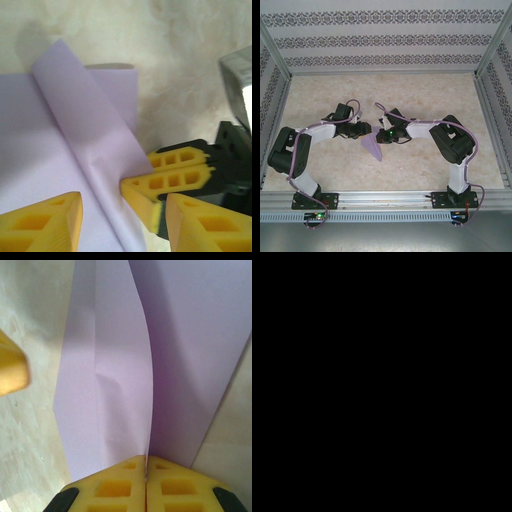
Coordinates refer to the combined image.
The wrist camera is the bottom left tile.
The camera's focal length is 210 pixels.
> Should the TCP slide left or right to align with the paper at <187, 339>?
Should be right.
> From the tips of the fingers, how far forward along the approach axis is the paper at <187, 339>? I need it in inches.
0.2 in ahead.
